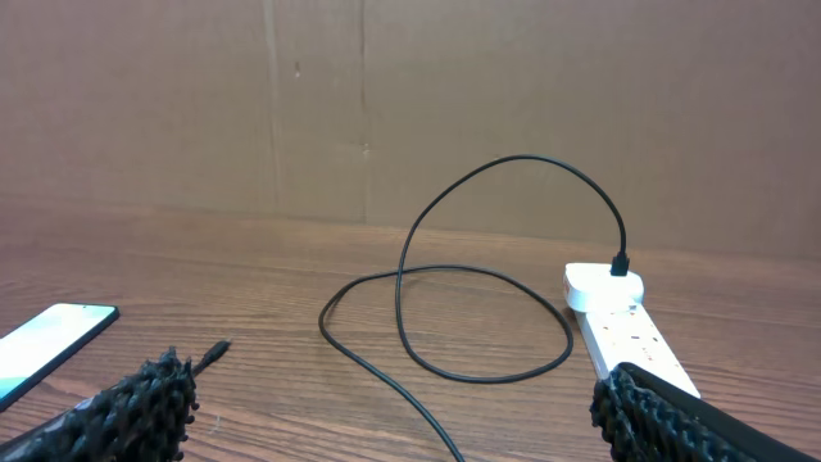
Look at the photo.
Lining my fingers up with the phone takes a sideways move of 34 cm left.
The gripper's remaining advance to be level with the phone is 23 cm.
